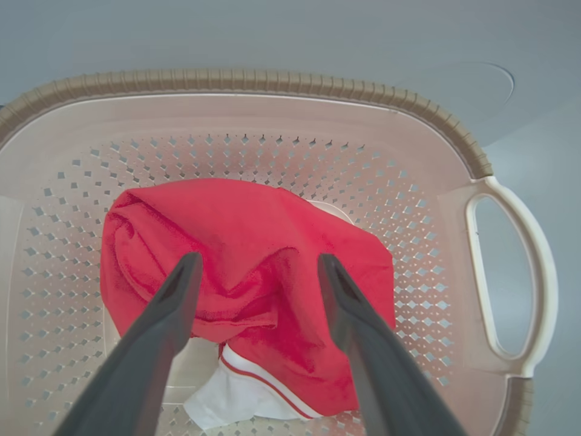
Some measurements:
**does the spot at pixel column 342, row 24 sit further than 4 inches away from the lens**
yes

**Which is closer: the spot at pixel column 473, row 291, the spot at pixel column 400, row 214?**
The spot at pixel column 473, row 291 is nearer.

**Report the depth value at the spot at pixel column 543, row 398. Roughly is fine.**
About 12 inches.

